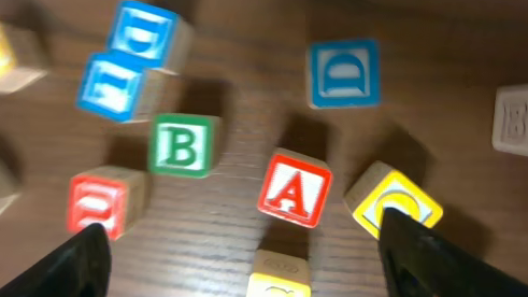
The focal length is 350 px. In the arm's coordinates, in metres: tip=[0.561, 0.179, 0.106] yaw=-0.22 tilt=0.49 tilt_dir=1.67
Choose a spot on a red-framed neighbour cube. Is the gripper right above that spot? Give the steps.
Red-framed neighbour cube: at (297, 182)
Going straight down, the gripper lands at: (258, 198)
Offset right in the image ≈ 0.019 m
Offset up in the image ≈ 0.008 m
Image right, in the arm's axes = (cos(yaw), sin(yaw)) = (cos(-0.22), sin(-0.22)) = (0.976, -0.218)
Image up, in the arm's axes = (-sin(yaw), cos(yaw)) = (0.218, 0.976)
Move = offset right × image right + offset up × image up = 0.019 × (0.976, -0.218) + 0.008 × (0.218, 0.976) = (0.020, 0.004) m
Goal = tip + move = (0.561, 0.179) + (0.020, 0.004) = (0.581, 0.183) m
Length of the move = √(0.020² + 0.004²) = 0.02040 m
Lined up (within 0.02 m)? 0.02040 ≥ 0.02, so no
